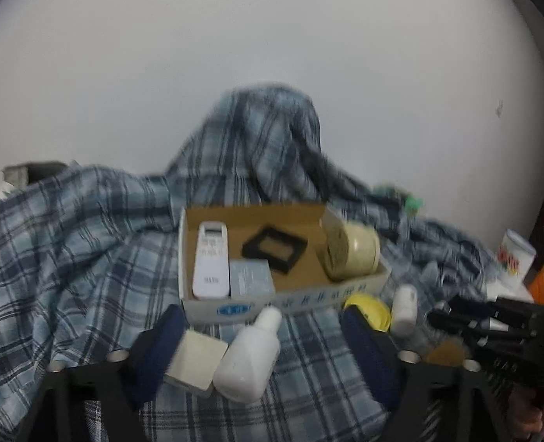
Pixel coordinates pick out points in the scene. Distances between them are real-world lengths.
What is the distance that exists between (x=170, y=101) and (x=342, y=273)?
419 millimetres

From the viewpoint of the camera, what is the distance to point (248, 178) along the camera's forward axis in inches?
14.30

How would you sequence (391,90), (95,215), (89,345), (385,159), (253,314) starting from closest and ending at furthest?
(89,345) → (253,314) → (95,215) → (391,90) → (385,159)

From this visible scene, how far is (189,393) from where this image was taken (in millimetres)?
146

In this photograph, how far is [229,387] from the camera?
13.5 centimetres

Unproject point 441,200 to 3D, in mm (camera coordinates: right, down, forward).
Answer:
(653, -95, 761)

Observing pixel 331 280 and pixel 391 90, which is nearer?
pixel 331 280

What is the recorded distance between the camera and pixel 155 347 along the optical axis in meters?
0.07

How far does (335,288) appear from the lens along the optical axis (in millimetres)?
235

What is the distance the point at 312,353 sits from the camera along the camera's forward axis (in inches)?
7.77

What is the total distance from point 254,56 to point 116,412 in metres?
0.52

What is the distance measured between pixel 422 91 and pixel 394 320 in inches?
25.72

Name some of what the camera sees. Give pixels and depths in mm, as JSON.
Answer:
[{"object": "white cube", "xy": [197, 363], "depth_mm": 155}, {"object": "cardboard box", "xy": [283, 299], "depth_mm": 220}]

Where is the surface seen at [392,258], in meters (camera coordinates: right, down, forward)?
(0.194, 0.057, 0.351)

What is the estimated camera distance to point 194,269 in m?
0.26

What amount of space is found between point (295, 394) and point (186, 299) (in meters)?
0.13

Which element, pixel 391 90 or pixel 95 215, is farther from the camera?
pixel 391 90

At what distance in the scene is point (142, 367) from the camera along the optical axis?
0.06 metres
